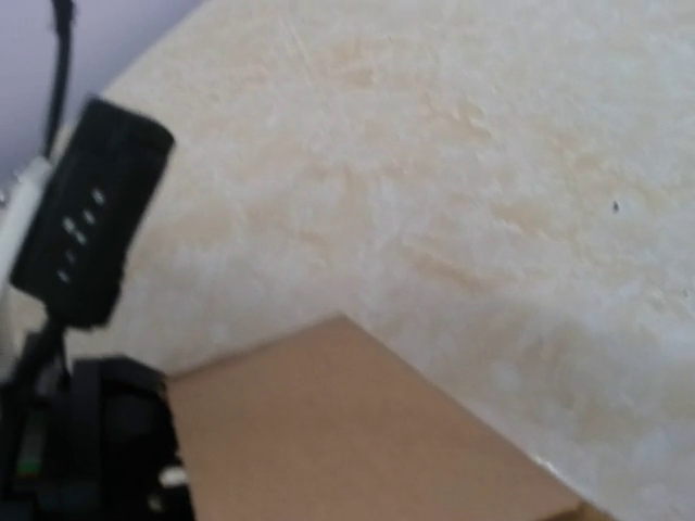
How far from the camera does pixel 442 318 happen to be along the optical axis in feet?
0.97

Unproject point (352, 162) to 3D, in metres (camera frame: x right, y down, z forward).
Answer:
(0.007, -0.070, 0.392)

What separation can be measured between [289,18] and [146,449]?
524 millimetres

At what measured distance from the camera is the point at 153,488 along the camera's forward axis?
0.14 metres

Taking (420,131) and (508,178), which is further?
(420,131)

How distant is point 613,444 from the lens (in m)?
0.23

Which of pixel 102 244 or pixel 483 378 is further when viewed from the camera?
pixel 483 378

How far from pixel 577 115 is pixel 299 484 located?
12.99 inches

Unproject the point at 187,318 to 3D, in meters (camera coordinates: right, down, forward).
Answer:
(-0.101, 0.038, 0.355)

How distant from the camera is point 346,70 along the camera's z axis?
46.4 cm

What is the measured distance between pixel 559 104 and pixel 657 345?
0.19 meters

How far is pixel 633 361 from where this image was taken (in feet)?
0.81

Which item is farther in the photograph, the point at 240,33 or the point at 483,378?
the point at 240,33

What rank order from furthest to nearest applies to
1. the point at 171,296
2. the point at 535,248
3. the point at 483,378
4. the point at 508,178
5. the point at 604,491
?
1. the point at 171,296
2. the point at 508,178
3. the point at 535,248
4. the point at 483,378
5. the point at 604,491

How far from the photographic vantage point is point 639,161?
31.2 centimetres

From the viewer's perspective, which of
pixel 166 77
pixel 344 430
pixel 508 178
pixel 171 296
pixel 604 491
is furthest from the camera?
pixel 166 77

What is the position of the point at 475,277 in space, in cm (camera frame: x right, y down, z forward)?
(7.4, 0.9, 30.4)

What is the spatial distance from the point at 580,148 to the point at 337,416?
282 millimetres

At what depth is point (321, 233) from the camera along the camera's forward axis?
36.0 cm

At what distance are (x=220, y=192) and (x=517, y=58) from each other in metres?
0.25

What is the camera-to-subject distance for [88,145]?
0.12 meters

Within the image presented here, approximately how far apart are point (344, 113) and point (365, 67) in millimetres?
59

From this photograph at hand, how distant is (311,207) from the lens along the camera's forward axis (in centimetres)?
37.8
